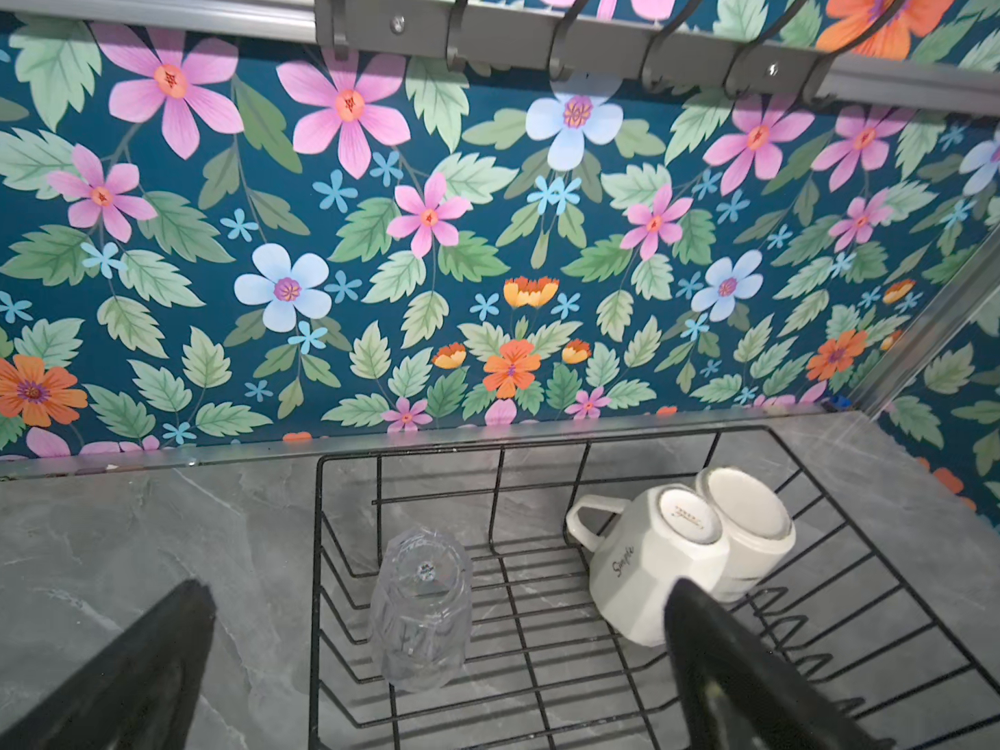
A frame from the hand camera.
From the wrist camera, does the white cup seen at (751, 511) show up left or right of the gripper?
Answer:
right
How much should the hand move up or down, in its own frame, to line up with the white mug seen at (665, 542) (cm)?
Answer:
down by 18.4 cm
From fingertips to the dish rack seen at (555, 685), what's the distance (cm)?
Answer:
approximately 35.0 cm
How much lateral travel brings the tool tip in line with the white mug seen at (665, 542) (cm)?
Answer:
right by 16.0 cm
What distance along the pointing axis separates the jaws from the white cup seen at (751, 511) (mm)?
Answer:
approximately 230 mm
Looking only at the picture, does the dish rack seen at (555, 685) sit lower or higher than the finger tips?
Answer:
lower
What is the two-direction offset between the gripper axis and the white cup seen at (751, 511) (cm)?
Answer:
right by 26.7 cm and down by 21.5 cm
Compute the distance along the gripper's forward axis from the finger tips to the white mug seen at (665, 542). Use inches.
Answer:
approximately 6.8 in
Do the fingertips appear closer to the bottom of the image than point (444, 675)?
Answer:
no
